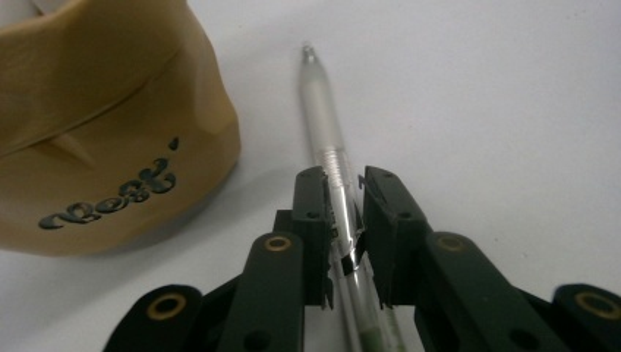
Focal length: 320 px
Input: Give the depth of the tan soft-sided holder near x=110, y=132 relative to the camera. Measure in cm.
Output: The camera is 6 cm from the tan soft-sided holder near x=110, y=132.
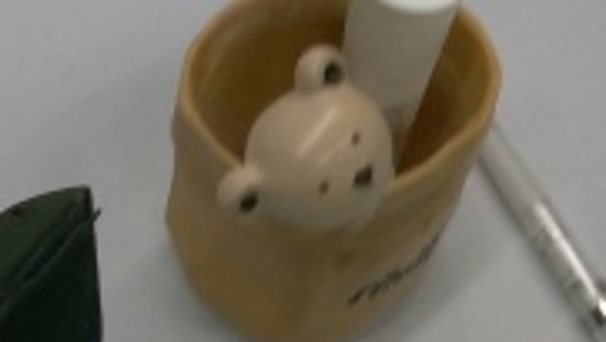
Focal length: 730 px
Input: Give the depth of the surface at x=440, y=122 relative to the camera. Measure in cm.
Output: The camera is 20 cm from the surface at x=440, y=122.
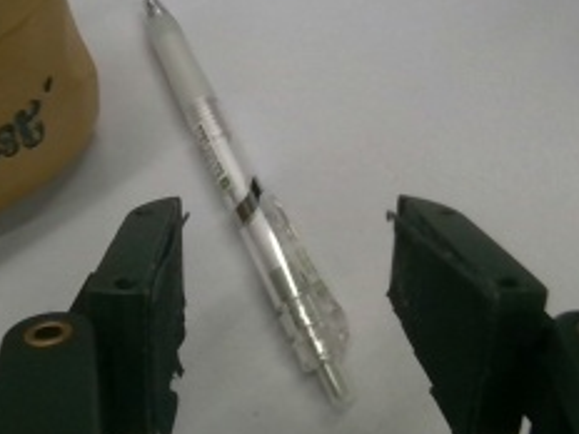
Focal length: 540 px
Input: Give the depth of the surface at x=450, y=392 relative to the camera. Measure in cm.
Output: The camera is 9 cm from the surface at x=450, y=392.
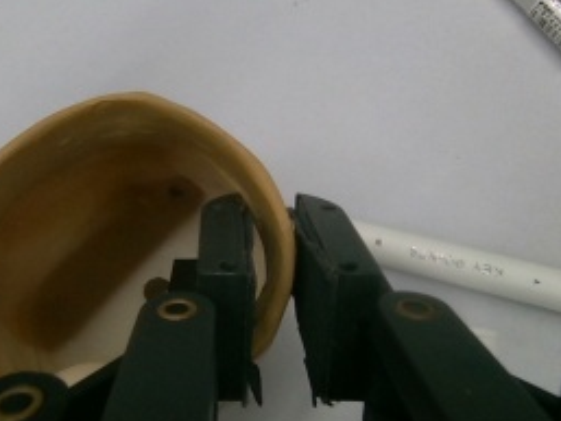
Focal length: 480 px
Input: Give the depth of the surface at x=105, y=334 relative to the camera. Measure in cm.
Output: The camera is 15 cm from the surface at x=105, y=334.
